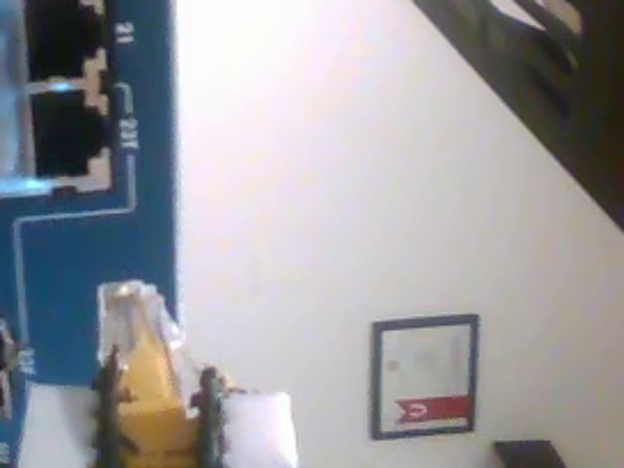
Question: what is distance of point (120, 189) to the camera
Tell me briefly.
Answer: Depth: 19 cm.

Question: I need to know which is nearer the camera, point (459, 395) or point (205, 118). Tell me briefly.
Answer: Point (205, 118) sits closer.

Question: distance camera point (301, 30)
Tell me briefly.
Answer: Approximately 256 cm.

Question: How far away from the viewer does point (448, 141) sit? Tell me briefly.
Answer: Roughly 274 cm from the viewpoint.

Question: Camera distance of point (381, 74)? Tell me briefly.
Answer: About 263 cm from the camera.

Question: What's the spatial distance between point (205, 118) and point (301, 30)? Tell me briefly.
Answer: 25 cm

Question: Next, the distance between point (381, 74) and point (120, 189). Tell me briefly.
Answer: Roughly 247 cm in a straight line.

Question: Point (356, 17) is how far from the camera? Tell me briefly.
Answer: I'd say 256 cm.

